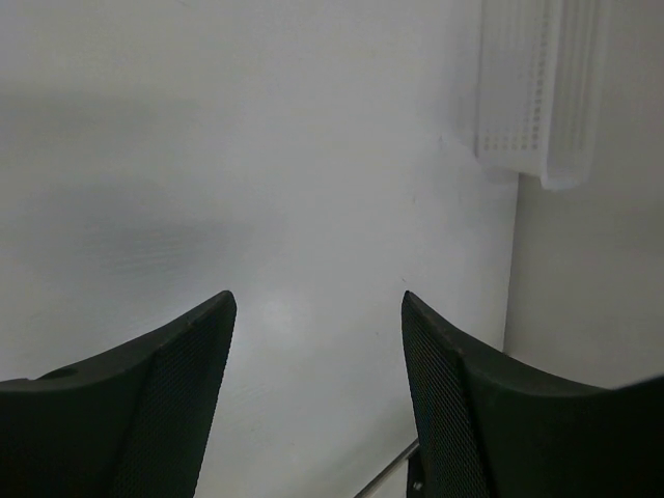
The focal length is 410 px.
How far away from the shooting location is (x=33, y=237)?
0.207 meters

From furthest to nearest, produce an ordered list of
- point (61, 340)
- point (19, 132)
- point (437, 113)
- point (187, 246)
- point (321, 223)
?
point (437, 113) > point (321, 223) > point (187, 246) > point (61, 340) > point (19, 132)

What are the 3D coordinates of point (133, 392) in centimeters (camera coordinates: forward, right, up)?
(7.5, -3.7, -2.6)

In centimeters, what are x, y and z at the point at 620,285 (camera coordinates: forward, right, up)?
(67.5, 48.3, -5.5)

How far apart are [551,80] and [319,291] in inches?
14.57

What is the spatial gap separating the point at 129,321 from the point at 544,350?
30.28 inches

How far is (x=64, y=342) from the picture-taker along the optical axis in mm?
224

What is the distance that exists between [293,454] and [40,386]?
1.176ft

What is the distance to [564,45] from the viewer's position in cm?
64.4

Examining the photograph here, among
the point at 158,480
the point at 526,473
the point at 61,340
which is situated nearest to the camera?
the point at 526,473

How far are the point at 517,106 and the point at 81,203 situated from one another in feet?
1.634

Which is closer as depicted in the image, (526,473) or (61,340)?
(526,473)

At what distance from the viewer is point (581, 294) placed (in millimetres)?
717

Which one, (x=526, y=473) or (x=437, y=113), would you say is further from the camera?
(x=437, y=113)

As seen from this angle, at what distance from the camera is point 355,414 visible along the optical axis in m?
0.448

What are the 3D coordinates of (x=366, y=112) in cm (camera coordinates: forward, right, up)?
(38.7, 3.3, 13.3)

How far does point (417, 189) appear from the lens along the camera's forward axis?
47.6cm

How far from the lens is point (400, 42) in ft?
1.347

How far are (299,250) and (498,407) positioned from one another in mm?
291

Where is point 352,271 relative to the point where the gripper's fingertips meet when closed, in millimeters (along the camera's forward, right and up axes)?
(256, 26, -2)

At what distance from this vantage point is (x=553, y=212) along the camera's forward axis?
72.0 centimetres

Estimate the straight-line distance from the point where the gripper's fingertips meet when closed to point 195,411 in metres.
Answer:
0.057

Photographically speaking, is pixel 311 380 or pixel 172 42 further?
pixel 311 380

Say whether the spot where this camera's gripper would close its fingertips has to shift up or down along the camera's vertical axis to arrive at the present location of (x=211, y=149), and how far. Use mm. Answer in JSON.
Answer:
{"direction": "up", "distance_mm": 86}

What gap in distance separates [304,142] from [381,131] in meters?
0.108

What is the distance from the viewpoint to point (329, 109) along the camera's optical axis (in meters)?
0.348

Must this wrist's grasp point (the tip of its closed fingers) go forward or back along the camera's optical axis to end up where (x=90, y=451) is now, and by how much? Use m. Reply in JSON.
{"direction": "back", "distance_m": 0.086}
